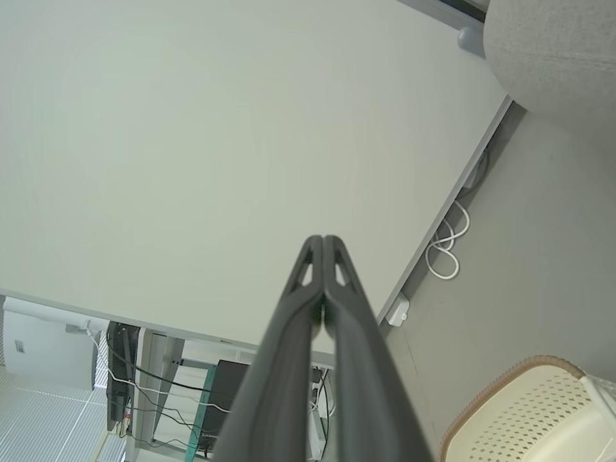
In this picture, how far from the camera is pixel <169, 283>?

Close to 34 in.

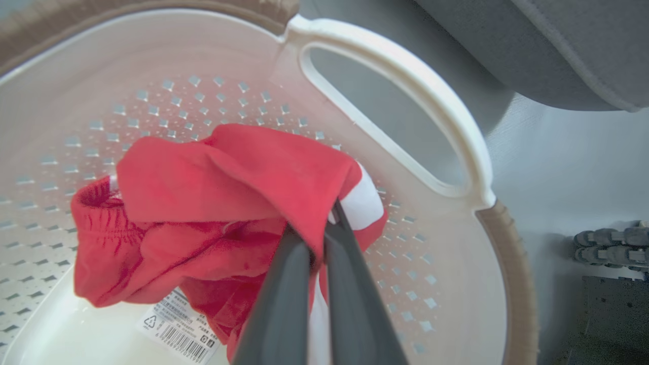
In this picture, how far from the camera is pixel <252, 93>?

Close to 5 in.

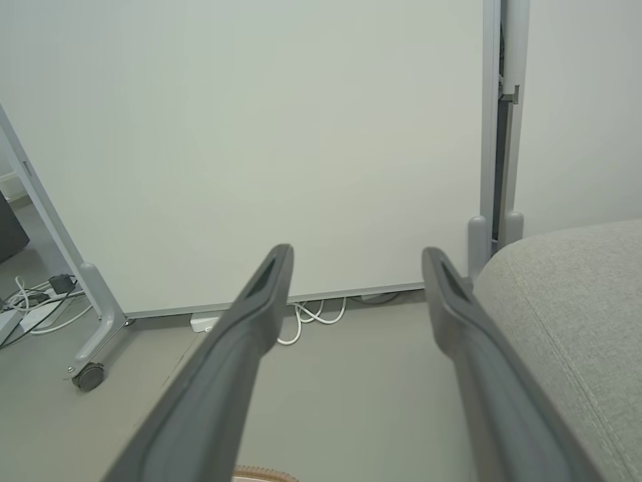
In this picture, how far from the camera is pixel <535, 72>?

Close to 21 in.

